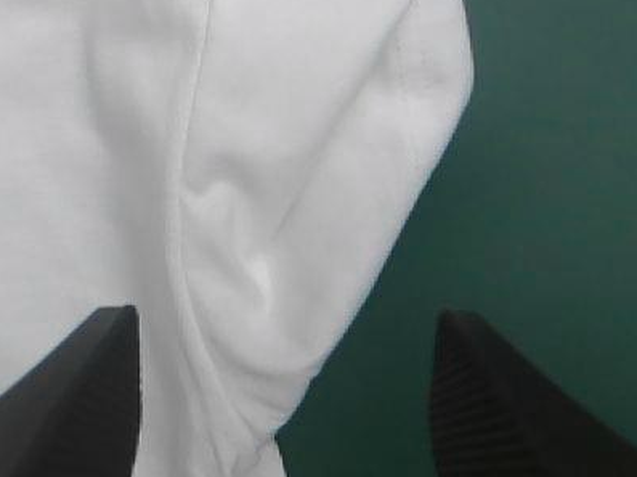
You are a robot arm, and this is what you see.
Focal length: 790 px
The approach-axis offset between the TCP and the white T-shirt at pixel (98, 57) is 4.4 in.
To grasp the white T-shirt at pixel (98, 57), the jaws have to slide left.
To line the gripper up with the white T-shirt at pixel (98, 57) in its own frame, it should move 2.0 in left and 0.9 in up.
